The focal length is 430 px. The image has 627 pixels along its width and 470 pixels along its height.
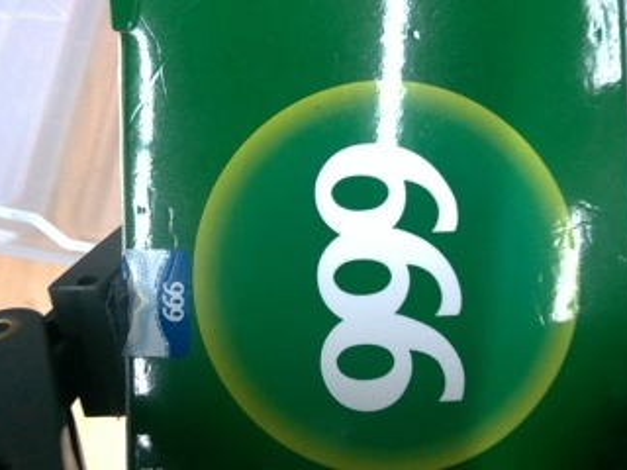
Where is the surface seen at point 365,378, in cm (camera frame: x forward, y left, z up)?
(7.1, -0.9, -2.4)

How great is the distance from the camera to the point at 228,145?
72 mm

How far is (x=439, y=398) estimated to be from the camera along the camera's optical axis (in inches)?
2.75

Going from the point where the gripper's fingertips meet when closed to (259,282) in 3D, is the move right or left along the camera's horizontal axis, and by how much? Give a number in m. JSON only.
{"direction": "left", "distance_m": 0.019}

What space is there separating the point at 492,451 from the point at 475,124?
5.5 centimetres

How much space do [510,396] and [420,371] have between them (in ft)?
0.052

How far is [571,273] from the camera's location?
69 millimetres

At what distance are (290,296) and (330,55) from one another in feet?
0.134

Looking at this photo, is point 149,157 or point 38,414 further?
point 149,157

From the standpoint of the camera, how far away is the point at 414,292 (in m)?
0.070

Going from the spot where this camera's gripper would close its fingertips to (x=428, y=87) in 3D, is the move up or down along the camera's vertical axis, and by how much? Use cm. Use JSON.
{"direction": "up", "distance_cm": 2.0}

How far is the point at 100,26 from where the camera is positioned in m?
0.340

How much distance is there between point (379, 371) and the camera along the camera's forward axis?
70mm

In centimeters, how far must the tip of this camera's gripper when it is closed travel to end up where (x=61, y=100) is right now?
32.3

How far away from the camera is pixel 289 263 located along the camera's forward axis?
0.071 metres

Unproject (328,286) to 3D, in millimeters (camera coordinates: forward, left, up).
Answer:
(71, -3, -9)

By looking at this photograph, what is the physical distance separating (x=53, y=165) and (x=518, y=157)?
0.351m

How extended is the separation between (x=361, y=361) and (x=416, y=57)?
51mm

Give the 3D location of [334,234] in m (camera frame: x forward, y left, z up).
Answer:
(0.071, -0.003, 0.000)

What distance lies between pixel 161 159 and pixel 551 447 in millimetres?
82

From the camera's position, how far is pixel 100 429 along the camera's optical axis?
28.9 cm

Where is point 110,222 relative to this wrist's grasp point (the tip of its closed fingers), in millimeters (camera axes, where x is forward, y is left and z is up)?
(208, 157, 5)

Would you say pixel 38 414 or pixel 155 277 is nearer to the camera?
pixel 38 414

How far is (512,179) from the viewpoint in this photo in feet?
0.227
